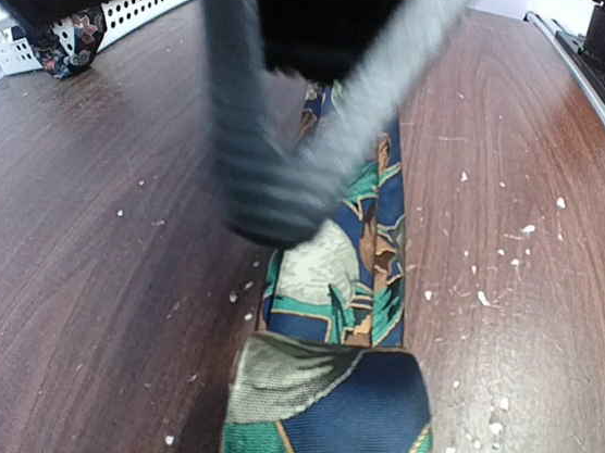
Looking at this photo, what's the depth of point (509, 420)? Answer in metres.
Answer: 0.090 m
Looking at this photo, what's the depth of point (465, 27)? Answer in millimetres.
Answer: 334 mm
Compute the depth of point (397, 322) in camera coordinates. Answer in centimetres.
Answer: 11.3 cm
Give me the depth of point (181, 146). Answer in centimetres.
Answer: 19.6 cm
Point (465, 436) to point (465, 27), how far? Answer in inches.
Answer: 15.5 in
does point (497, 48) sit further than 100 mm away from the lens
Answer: yes
